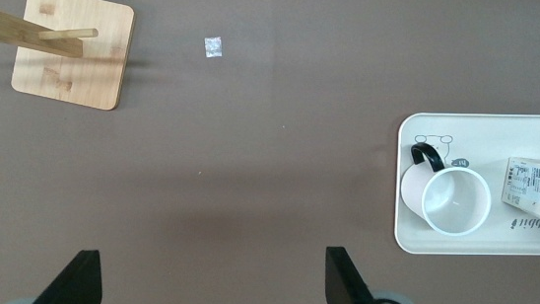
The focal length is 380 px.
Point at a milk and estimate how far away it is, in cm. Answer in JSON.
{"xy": [528, 188], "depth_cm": 56.3}
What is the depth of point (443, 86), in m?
0.59
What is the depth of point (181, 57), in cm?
58.1
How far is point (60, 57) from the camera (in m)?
0.57
